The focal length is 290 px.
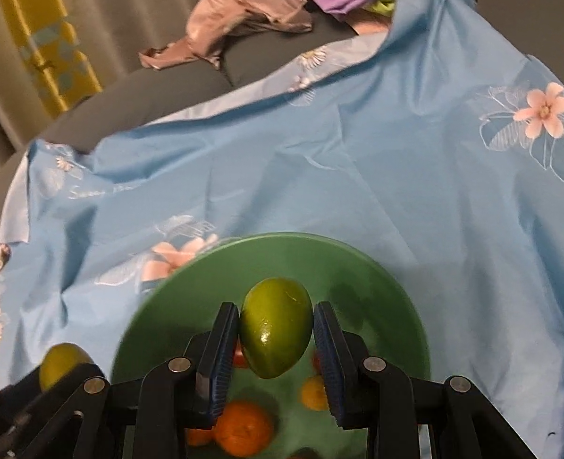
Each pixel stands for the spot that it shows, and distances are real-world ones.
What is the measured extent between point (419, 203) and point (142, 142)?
49.9cm

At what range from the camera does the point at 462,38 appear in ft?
1.223

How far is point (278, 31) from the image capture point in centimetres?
47.7

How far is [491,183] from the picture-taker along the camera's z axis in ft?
0.963

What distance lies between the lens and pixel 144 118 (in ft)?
1.628

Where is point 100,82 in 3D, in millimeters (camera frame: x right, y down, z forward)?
(-646, -532, 798)

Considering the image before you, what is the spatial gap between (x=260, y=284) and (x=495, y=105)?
1.563 ft

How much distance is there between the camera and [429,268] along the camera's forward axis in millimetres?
244

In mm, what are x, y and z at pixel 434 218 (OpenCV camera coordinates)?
(164, -12, 283)

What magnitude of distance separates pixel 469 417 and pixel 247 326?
0.289ft

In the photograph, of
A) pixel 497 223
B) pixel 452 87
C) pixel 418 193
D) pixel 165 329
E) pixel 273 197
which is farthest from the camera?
pixel 452 87

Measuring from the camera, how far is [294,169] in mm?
383

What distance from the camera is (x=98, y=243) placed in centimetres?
41.5

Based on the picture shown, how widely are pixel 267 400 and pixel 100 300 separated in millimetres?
246

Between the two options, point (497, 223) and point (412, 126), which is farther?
point (412, 126)

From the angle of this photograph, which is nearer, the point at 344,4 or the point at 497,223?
the point at 497,223

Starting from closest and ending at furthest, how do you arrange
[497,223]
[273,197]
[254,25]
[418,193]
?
[497,223] → [418,193] → [273,197] → [254,25]

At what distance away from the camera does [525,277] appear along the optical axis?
20.3 cm

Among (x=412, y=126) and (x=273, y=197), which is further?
(x=412, y=126)

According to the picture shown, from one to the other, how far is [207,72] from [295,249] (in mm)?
461

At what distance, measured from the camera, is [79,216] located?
454 mm

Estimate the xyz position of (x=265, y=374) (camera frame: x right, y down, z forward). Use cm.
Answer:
(-0.7, 6.0, 11.1)

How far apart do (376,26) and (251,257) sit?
1.736ft
